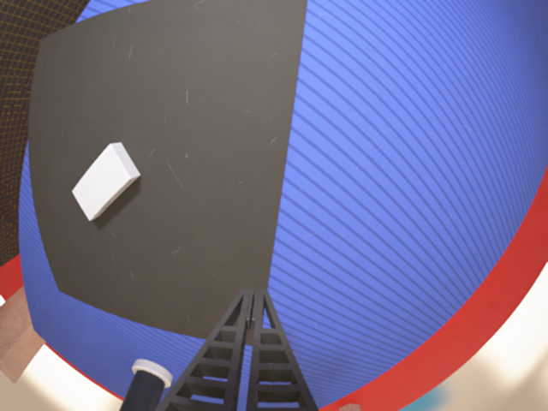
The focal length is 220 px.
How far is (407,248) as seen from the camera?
0.842 ft

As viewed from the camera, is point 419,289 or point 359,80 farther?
point 419,289

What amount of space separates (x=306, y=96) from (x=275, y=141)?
0.182 feet

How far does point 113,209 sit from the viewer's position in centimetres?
23.0

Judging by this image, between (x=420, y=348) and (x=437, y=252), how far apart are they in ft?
7.79

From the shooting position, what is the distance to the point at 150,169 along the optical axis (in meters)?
0.22

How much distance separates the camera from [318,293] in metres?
0.27

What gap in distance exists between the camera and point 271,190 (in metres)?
0.23

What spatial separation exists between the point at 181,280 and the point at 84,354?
1.658 feet

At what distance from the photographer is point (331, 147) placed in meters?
0.22

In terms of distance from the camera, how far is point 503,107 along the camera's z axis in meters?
0.19

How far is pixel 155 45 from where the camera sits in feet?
0.57

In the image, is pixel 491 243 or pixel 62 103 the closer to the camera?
pixel 62 103

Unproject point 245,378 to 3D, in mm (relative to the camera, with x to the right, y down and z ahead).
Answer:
(-55, 335, 340)

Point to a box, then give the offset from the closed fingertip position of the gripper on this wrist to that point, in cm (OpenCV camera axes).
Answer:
[105, 181], offset (-17.5, -7.4, 8.5)

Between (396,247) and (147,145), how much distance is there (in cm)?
32.0

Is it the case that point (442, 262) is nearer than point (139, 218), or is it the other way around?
point (139, 218)

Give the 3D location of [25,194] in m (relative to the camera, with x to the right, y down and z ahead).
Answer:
(-0.442, -0.019, 0.219)
